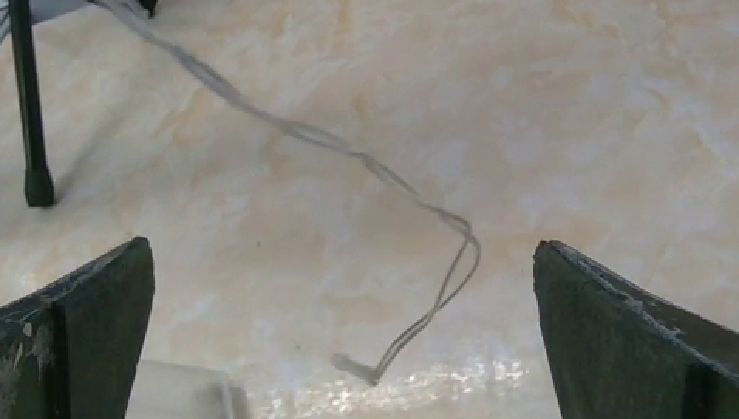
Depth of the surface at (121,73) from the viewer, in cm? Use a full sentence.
The camera is separated from the surface at (121,73) by 52.2 centimeters.
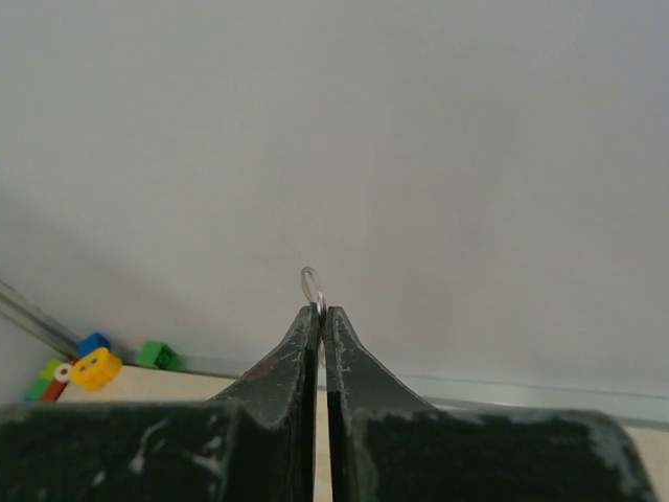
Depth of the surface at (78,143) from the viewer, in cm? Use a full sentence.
The camera is separated from the surface at (78,143) by 35.6 centimeters.
